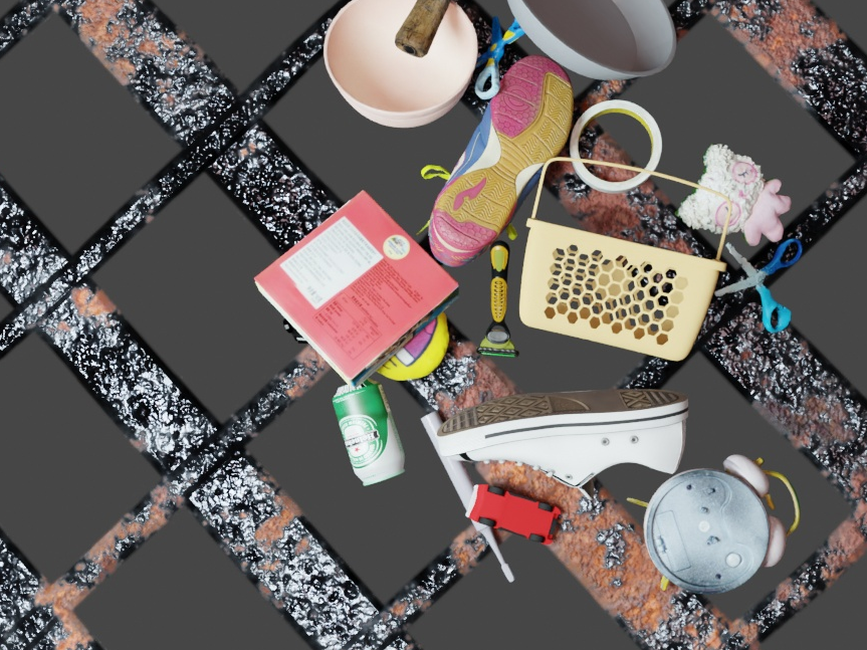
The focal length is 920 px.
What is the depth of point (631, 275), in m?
0.822
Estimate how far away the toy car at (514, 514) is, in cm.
92.2
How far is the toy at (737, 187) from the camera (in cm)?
92.9
